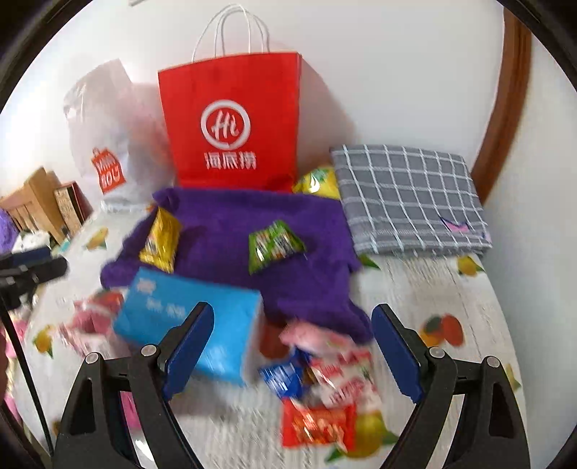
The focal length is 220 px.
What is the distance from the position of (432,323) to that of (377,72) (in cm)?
43.8

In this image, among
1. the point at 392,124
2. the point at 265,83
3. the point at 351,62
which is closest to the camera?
the point at 265,83

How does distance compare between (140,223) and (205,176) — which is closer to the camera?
(140,223)

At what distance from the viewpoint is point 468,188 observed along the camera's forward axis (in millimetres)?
380

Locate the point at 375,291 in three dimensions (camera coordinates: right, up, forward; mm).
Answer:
(113, -63, 286)

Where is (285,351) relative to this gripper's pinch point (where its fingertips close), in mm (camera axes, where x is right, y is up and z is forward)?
(-10, -82, 98)

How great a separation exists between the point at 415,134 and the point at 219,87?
39.7 centimetres

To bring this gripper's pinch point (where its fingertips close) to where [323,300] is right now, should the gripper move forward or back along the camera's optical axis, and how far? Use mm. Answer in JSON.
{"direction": "forward", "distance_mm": 112}

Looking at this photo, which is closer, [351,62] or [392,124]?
[351,62]

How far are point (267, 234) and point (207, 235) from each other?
4.66 inches

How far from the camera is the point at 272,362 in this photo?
0.22 meters

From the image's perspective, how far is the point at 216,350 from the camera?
0.17 meters

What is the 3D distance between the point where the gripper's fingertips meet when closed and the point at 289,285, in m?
0.15

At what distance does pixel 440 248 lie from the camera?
0.31 m

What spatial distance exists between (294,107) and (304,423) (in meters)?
0.39

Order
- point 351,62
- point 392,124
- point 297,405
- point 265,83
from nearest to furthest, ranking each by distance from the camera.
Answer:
point 297,405 < point 265,83 < point 351,62 < point 392,124

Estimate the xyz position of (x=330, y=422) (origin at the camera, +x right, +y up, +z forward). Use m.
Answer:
(0.033, -0.159, 0.151)

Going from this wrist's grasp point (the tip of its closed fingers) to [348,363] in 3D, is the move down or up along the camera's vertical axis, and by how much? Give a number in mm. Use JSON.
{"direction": "down", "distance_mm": 79}

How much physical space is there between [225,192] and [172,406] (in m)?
0.35

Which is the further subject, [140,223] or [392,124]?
[392,124]

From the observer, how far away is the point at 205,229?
1.162 feet

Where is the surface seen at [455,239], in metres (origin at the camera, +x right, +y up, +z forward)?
(0.293, 0.011, 0.324)

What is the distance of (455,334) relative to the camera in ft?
0.76

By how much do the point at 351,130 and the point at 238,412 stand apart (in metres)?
0.49

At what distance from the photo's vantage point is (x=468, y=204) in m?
0.37

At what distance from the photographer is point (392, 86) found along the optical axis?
1.049 ft

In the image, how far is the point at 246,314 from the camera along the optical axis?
0.20m
